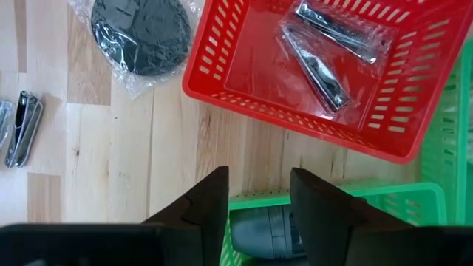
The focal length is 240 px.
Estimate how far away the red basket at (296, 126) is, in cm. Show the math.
Physical size ≈ 15.2 cm
Opposite edges: (203, 12), (444, 84)
Size in the image = √((444 − 203)² + (84 − 12)²) = 252 px
Depth = focal length × physical size / size in the image = 240 × 15.2 / 252 = 14.5 cm
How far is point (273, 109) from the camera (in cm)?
19.2
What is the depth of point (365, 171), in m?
0.203
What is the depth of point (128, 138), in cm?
22.7
